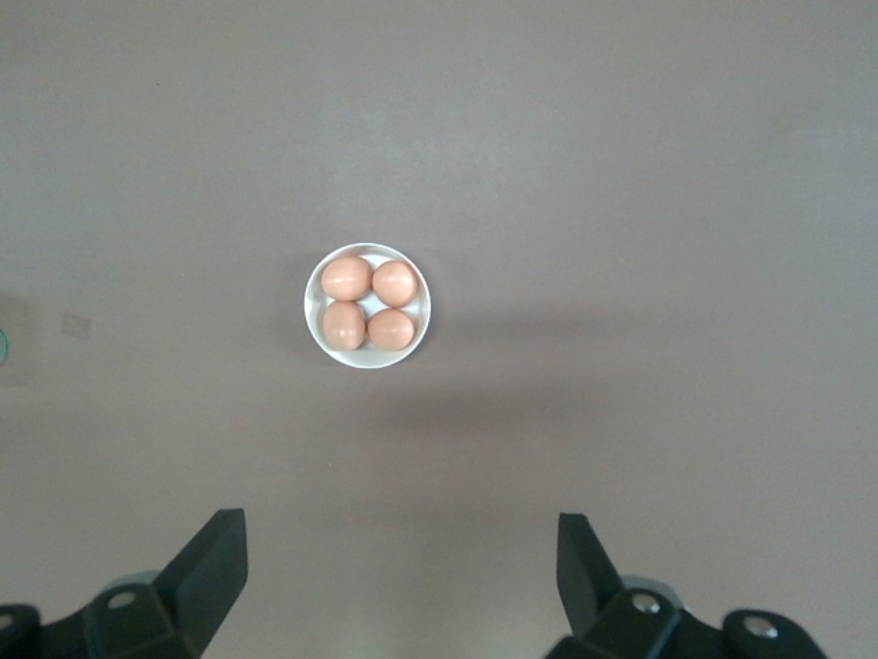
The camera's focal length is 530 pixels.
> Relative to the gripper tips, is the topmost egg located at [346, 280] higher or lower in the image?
Higher.
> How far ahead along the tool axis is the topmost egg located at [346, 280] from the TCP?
34.0 centimeters.
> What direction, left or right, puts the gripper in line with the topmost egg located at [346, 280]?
Left.
